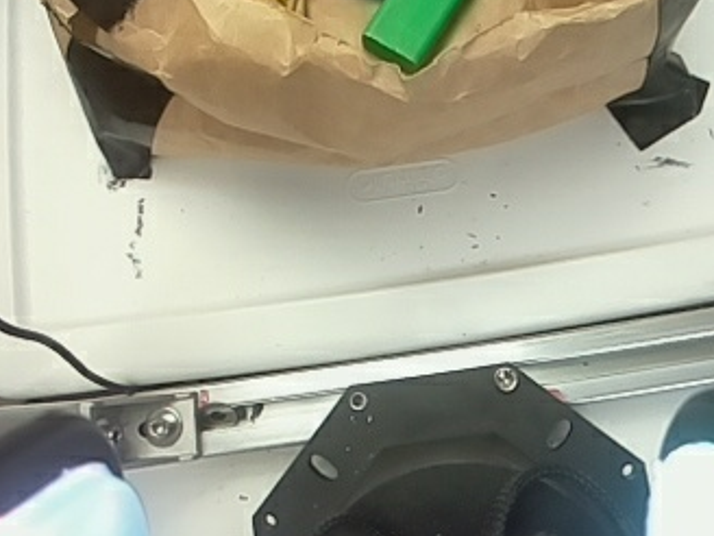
Depth reading at the surface at (464, 212)?
=> 30.6 cm from the camera.
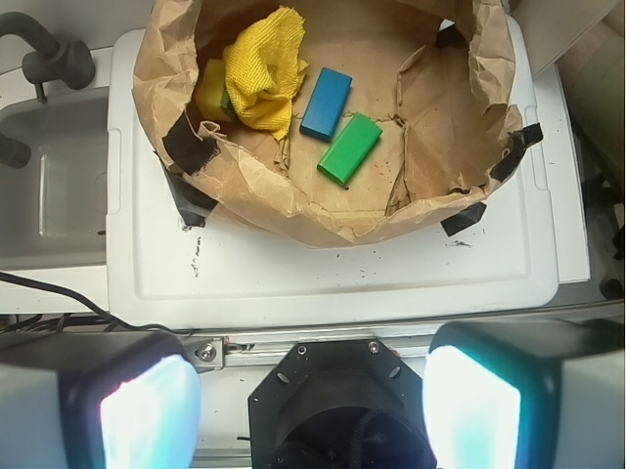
Depth reading at the surface at (122, 38)?
=> 30.9 cm from the camera.
